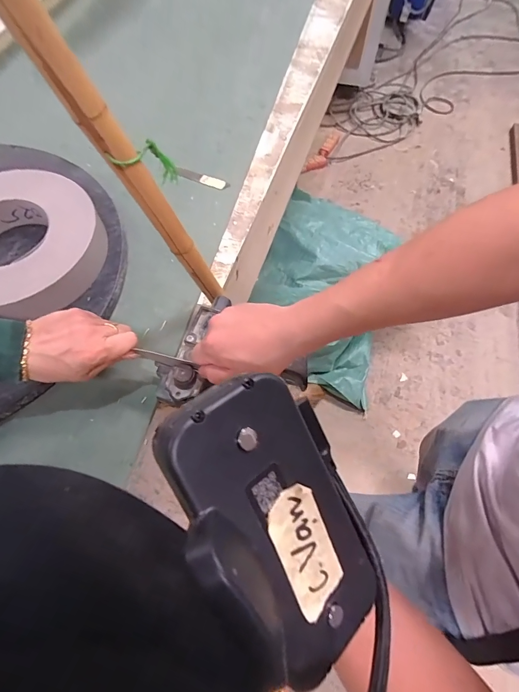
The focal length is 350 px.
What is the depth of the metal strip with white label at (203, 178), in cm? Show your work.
Edges: (177, 170), (228, 187)
Actual size ≈ 9.0 cm
Apparent size = √((228 - 177)² + (187 - 170)²) = 54 px
Depth = focal length × actual size / apparent size = 350 × 9.0 / 54 = 58.3 cm
